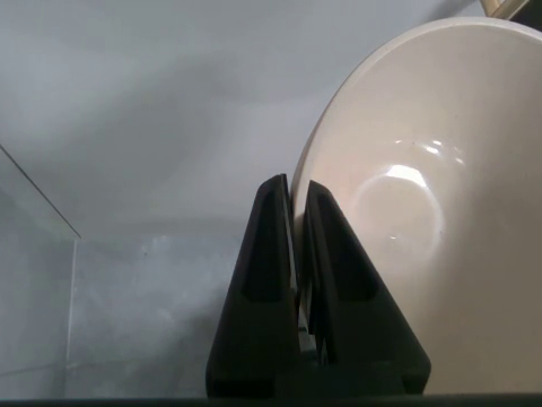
**Question:** what depth is the spot at column 160, row 337 at
No need to be exact.
**Answer:** Approximately 71 centimeters.

**Question:** Who is nearer to the camera, the spot at column 44, row 348 or the spot at column 127, row 288?
**Answer:** The spot at column 44, row 348.

**Question:** distance from camera to the spot at column 180, row 280? No need to be exact.
**Answer:** Approximately 74 centimeters.

**Question:** distance camera the spot at column 90, row 256
No need to be exact.
**Answer:** Approximately 71 centimeters.

